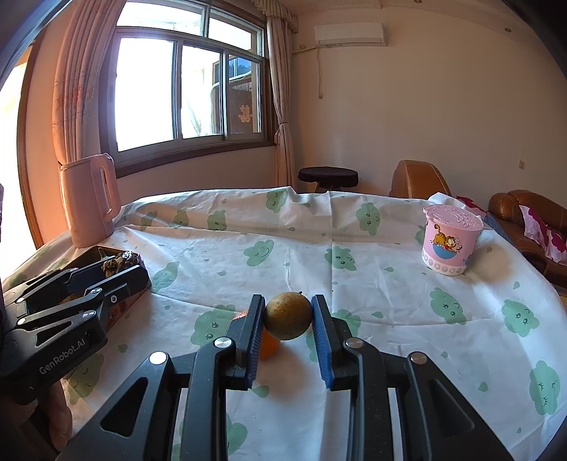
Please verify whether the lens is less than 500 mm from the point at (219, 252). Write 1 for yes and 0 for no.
1
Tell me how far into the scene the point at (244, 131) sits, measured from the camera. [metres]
1.988 m
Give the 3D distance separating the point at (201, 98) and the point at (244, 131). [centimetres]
64.7 cm
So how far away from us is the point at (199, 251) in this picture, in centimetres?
34.1 cm
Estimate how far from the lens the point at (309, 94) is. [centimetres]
208.9 cm
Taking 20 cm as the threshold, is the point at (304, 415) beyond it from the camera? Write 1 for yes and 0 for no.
0
